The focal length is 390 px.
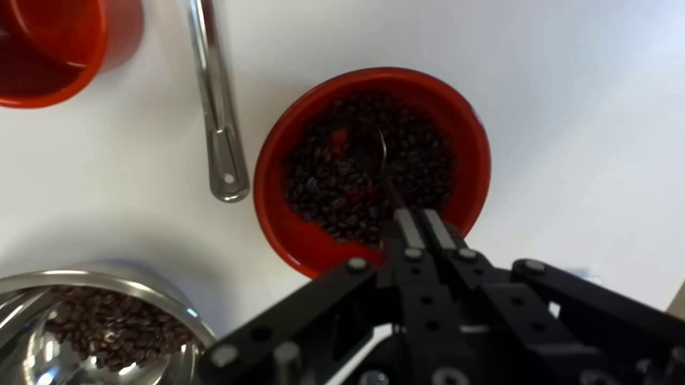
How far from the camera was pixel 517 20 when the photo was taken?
11.25 inches

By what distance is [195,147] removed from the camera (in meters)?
0.291

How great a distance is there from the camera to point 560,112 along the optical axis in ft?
1.046

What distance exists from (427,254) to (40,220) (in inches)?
12.06

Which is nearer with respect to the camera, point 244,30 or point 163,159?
point 244,30

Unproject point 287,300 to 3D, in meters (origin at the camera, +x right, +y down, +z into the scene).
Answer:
(-0.015, 0.029, 0.105)

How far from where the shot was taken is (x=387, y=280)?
124 millimetres

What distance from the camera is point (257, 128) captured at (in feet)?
0.956

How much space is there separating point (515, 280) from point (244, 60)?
22.7 cm

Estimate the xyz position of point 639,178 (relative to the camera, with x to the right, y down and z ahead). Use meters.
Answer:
(0.268, -0.013, 0.354)

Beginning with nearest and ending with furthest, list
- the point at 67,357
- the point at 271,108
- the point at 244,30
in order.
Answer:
the point at 244,30
the point at 271,108
the point at 67,357

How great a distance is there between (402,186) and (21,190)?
277 millimetres

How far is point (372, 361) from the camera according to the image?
88mm

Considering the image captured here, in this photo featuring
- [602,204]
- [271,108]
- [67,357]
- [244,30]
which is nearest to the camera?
[244,30]

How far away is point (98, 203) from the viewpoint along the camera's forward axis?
299mm

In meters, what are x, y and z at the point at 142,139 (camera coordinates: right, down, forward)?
(-0.144, -0.038, 0.284)

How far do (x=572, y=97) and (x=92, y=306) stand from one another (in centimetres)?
42.5

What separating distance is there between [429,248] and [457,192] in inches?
5.50

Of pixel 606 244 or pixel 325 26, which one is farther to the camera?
pixel 606 244

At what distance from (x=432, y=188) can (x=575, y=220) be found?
7.02 inches

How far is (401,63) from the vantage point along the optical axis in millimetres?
287

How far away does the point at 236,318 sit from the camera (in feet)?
1.172

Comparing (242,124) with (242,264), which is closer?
(242,124)
